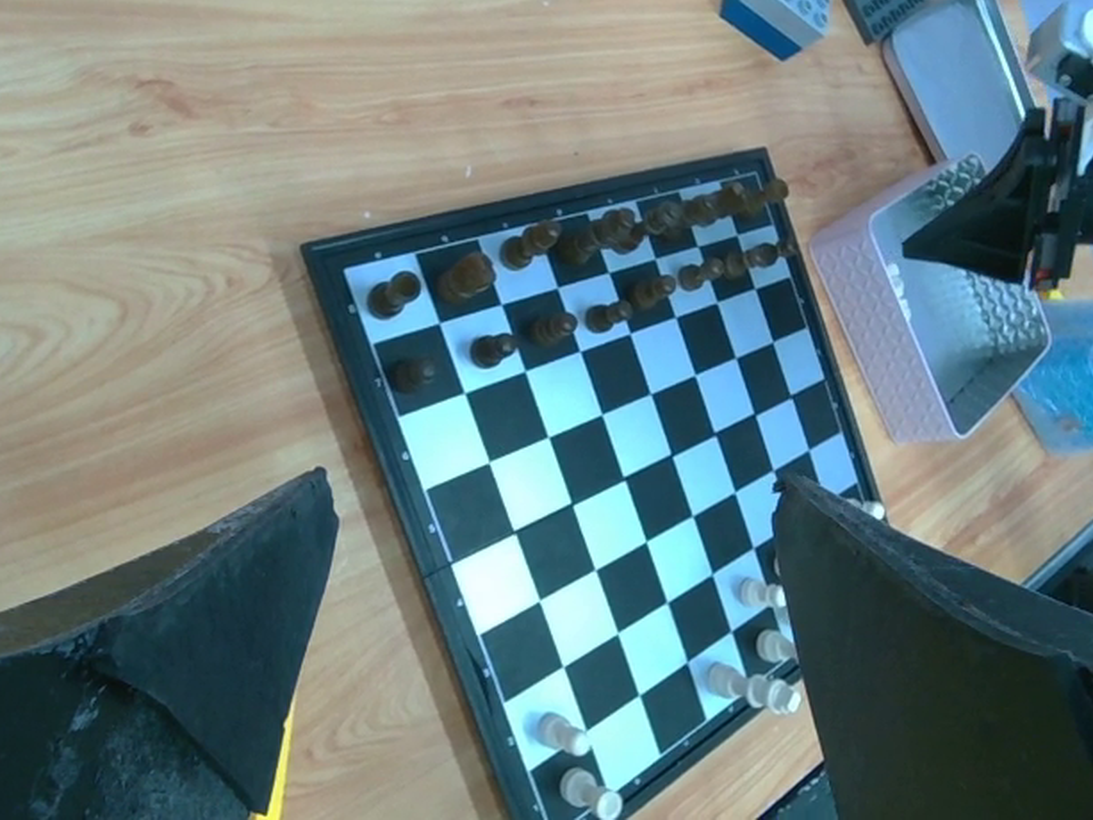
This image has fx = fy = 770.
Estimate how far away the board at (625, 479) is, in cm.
41.8
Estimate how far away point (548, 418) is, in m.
0.394
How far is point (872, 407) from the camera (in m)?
0.565
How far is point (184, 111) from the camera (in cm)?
34.0
